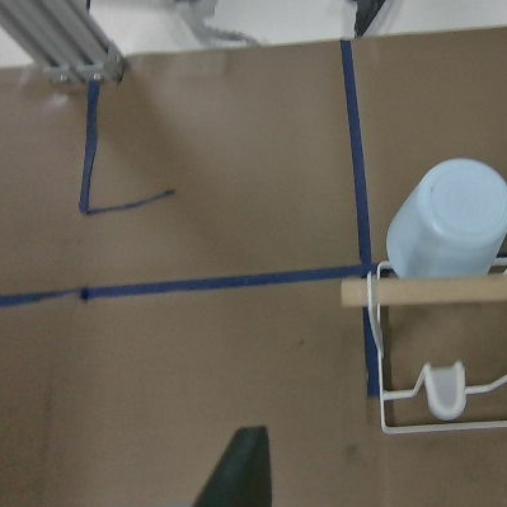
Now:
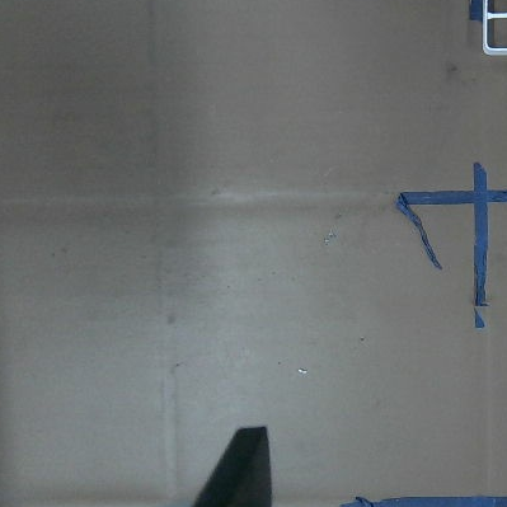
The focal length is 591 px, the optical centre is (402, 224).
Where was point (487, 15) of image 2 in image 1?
[383, 396]
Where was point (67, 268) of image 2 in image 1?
out of view
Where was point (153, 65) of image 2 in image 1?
[42, 463]
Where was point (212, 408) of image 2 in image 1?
out of view
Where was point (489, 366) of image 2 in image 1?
out of view
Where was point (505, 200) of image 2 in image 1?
out of view
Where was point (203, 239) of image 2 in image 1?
out of view
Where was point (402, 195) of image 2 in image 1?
out of view
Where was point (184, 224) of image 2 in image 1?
out of view
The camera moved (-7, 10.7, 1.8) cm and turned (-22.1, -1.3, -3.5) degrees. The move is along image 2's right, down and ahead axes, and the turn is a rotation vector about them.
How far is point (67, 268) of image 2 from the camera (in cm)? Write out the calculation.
Match in image 1: out of view, so can't triangulate
Estimated depth ≈ 46.5 cm
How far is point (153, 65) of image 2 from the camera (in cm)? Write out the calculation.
Match in image 1: (42, 463)
Lens distortion: small
Without the rotation = (42, 463) rotated by (22.1, 1.3, 3.5) degrees = (77, 202)
Shift in y = 202 − 65 = 137 px
Pixels from centre = 202 − 224 = -22 px
Depth = (focal length × move down − pixels from centre × move ahead) / shift = (591 × 10.7 − (-22) × 1.8) / 137 = (6323.7 − (-39.6)) / 137 = 6363.3 / 137 = 46.4 cm
